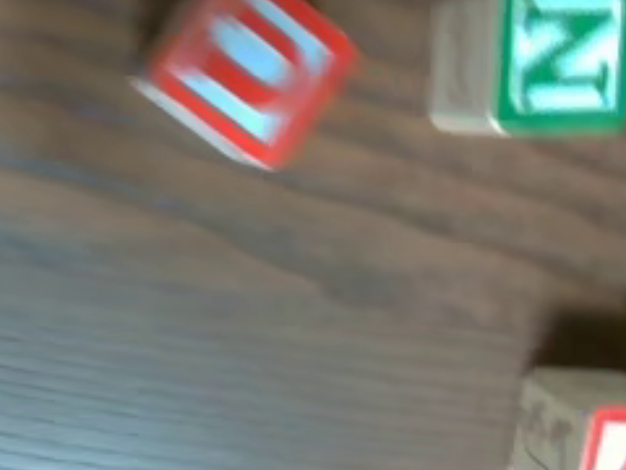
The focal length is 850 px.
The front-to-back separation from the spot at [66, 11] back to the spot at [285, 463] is 0.031m.
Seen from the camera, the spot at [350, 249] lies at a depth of 0.210m.
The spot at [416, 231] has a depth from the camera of 0.214m.
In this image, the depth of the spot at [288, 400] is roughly 0.211m.
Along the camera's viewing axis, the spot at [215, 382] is 0.205m out.
